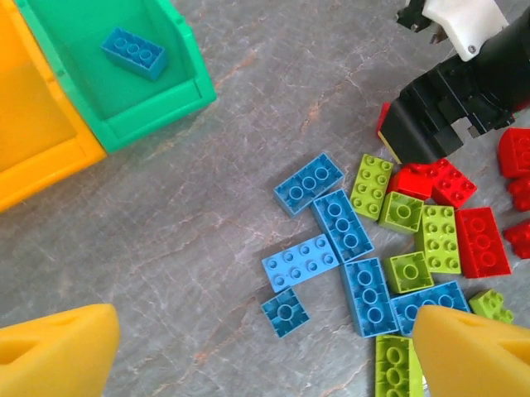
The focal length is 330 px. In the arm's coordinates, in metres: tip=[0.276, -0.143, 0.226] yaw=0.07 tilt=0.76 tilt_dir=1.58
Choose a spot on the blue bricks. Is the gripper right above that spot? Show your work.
Blue bricks: at (308, 260)
Spot straight below the gripper: (255, 308)
Offset right in the picture ~ 0.047 m
Offset up in the picture ~ 0.041 m
Picture right, in the arm's axes = (cos(yaw), sin(yaw)) = (cos(0.07), sin(0.07)) = (0.998, 0.070)
Picture up, in the arm's axes = (-sin(yaw), cos(yaw)) = (-0.070, 0.998)
Move = offset right * picture right + offset up * picture up = 0.047 * (0.998, 0.070) + 0.041 * (-0.070, 0.998) = (0.044, 0.044) m
New position = tip + move = (0.276, -0.143) + (0.044, 0.044) = (0.320, -0.099) m
Distance to move = sqrt(0.044**2 + 0.044**2) = 0.062 m
Lined up (within 0.02 m)? 0.062 >= 0.02, so no
